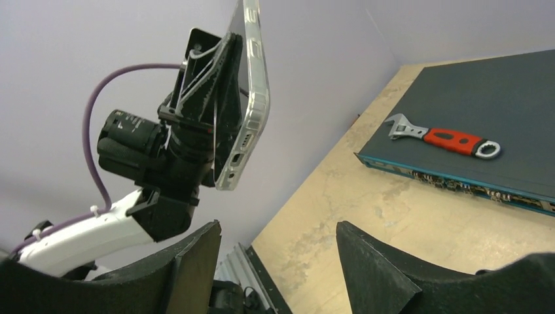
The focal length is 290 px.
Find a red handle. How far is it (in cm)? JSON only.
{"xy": [463, 143], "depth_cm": 47.2}
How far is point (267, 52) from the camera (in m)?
0.725
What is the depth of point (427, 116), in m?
0.580
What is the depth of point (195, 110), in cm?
23.7
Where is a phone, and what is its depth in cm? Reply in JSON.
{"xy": [233, 147], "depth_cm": 14.6}
